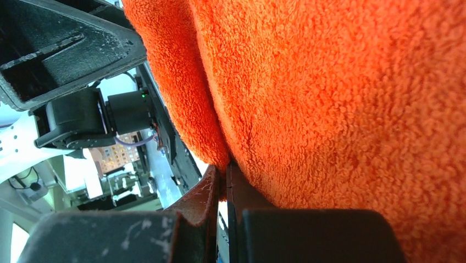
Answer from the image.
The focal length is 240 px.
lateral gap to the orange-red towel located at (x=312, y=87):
3 cm right
